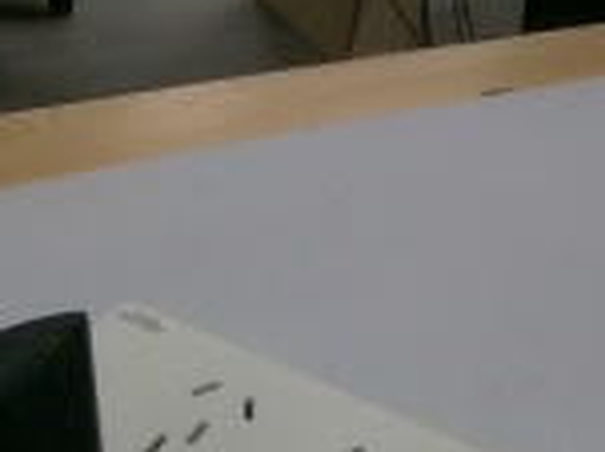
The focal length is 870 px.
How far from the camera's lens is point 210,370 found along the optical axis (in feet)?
0.791

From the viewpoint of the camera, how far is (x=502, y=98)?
45.5 cm

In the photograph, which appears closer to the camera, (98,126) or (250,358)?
(250,358)

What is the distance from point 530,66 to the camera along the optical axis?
53.1cm

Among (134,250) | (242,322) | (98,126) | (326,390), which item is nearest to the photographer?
(326,390)

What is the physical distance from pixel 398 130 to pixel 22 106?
4.673 feet

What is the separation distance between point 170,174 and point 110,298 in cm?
8.3

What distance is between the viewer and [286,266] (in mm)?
324

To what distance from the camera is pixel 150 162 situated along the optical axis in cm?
37.6

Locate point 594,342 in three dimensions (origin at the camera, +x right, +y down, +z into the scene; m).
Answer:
(0.104, 0.041, 0.299)

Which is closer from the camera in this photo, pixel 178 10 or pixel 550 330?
pixel 550 330

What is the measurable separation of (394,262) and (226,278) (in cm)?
6.4

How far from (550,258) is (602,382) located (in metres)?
0.070

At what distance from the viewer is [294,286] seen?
0.314 meters

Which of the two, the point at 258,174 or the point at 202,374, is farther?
the point at 258,174

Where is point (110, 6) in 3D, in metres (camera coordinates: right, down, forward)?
(-0.449, -0.516, 2.148)

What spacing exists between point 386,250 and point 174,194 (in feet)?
0.294

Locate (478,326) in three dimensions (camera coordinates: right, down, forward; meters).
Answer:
(0.062, 0.035, 0.302)

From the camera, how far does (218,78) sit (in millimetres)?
1873

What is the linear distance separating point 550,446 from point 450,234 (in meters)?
0.112

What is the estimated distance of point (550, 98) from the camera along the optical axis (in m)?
0.460

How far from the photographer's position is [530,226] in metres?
0.357

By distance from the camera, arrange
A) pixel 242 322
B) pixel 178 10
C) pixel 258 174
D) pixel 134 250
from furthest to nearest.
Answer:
pixel 178 10, pixel 258 174, pixel 134 250, pixel 242 322
